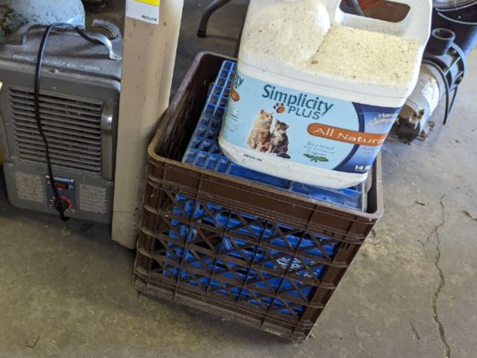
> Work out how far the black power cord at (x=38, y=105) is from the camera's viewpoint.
~114 cm
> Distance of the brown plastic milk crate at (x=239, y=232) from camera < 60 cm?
No
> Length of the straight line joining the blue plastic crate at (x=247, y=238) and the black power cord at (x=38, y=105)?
~39 cm
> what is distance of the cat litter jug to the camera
~93 cm
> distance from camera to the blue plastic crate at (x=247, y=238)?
~105 cm
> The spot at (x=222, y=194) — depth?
~102 cm
